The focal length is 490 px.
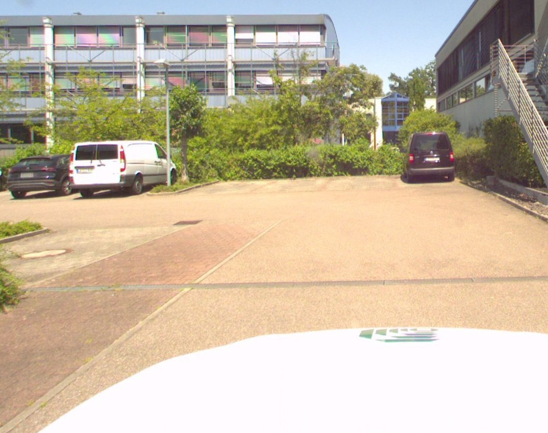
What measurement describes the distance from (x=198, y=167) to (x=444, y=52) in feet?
82.7

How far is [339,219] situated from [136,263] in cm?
435

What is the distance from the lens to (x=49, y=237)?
438 inches

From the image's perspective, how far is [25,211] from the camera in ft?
52.6

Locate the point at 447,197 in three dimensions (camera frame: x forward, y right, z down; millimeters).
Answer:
(12521, 4678, -431)

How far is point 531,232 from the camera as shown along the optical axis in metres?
7.62

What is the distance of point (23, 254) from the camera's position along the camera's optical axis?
6.06 meters

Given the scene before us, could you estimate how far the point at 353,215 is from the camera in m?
10.7

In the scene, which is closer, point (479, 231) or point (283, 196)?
point (479, 231)

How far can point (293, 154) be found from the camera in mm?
21761

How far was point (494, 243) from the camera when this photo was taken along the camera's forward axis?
22.5ft

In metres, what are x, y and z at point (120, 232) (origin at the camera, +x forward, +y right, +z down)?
(11.26, -2.99, 0.24)

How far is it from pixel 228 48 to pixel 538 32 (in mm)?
23803

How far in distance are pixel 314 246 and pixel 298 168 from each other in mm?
14426

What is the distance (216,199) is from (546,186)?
31.7ft

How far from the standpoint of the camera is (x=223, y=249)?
26.4 ft

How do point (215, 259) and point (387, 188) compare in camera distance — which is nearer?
point (215, 259)

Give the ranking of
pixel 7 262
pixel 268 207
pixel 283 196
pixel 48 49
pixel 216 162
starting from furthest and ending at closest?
pixel 48 49 > pixel 216 162 > pixel 283 196 > pixel 268 207 > pixel 7 262

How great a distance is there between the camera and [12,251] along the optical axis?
19.5ft

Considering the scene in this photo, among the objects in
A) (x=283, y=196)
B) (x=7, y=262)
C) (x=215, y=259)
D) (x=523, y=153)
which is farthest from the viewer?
(x=283, y=196)

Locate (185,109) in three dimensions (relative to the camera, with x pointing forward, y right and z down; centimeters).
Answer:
(1935, -317, -404)

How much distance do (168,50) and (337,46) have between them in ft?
37.5

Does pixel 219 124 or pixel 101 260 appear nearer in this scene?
pixel 101 260
